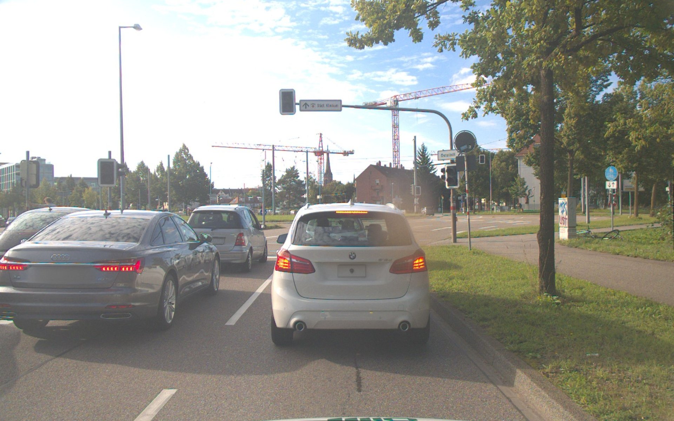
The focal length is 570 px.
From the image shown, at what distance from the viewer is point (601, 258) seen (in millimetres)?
14114

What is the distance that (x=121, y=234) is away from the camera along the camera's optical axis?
6.98 m

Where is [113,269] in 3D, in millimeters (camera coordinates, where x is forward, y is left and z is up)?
(6287, 2537, -665)

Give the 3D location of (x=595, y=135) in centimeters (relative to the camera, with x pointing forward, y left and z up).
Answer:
(3004, -1343, 362)

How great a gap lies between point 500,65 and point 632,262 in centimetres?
615

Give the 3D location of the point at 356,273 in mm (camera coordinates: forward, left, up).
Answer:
(5852, -141, -656)

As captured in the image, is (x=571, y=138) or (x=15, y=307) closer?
(x=15, y=307)

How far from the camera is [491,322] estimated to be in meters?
6.71

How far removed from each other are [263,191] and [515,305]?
104 ft

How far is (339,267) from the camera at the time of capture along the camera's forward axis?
5862 millimetres

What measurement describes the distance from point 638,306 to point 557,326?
1727 millimetres

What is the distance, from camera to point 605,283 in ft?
32.5

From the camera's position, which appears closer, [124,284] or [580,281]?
[124,284]

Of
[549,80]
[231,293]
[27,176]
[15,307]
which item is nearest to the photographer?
[15,307]

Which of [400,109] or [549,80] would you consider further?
[400,109]

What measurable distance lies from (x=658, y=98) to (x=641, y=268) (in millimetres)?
3462

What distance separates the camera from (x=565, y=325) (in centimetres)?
648

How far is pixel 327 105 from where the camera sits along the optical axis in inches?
924

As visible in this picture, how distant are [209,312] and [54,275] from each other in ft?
8.60

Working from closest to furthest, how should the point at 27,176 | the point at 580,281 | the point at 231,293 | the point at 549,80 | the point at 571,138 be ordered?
the point at 549,80 < the point at 580,281 < the point at 231,293 < the point at 27,176 < the point at 571,138

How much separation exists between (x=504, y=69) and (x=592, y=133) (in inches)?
892

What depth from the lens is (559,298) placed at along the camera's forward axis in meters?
7.88

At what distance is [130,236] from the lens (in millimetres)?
6989
